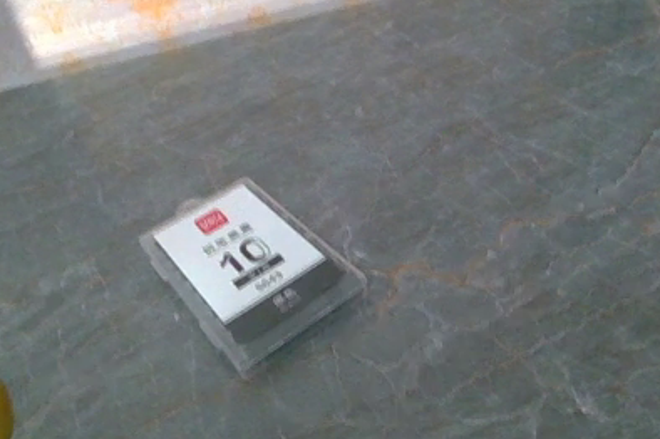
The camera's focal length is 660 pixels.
Left or right of the claw is the white-and-black card at (252, 270)? The white-and-black card at (252, 270)? left.
How far past the fingertips, in the pointing direction, is the white-and-black card at (252, 270)? 140 mm or so.
